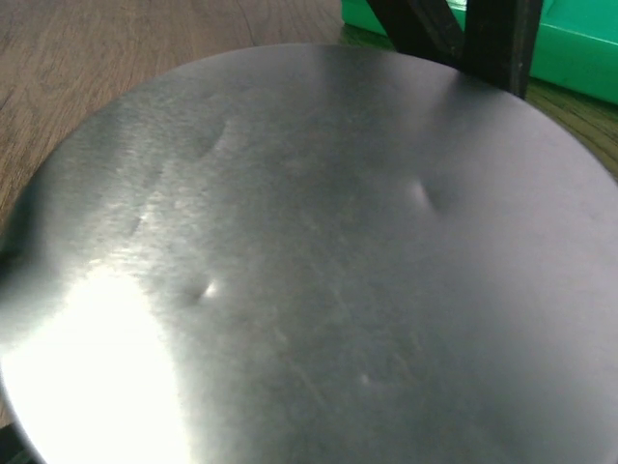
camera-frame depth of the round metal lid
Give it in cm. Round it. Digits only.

5

